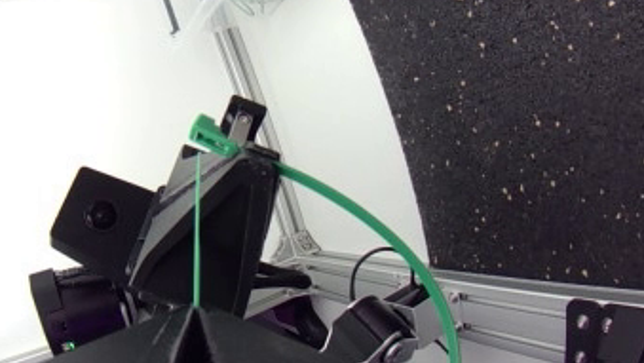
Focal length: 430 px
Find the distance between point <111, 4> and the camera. 72.6 centimetres
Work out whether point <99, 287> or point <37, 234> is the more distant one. point <37, 234>
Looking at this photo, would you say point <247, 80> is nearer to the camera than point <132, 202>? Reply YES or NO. NO
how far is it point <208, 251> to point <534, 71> 33.7 centimetres
